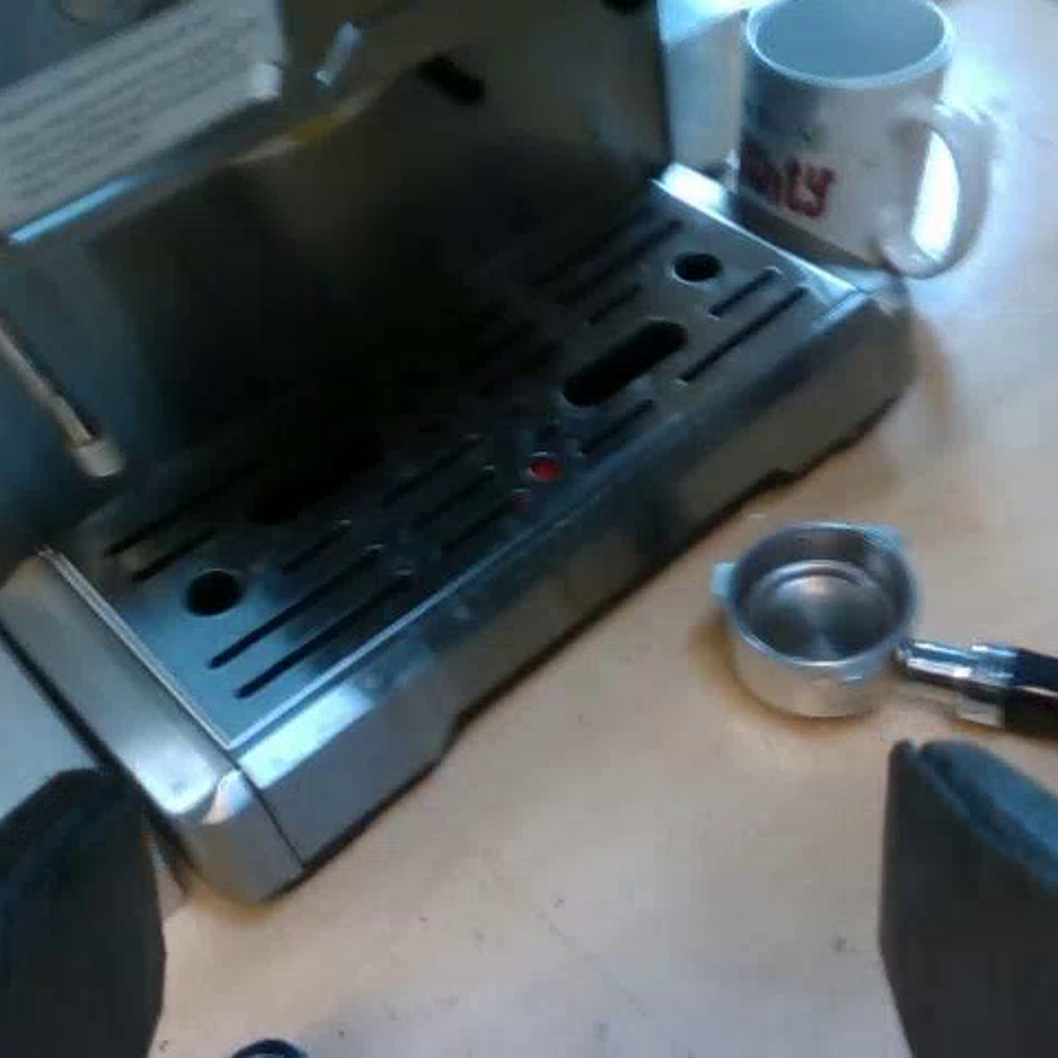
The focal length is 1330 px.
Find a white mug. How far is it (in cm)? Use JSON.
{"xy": [845, 124], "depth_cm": 51.8}
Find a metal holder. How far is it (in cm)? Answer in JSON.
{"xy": [823, 618], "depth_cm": 44.2}
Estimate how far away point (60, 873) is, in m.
0.10
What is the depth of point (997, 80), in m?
0.67
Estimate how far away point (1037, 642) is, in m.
0.45
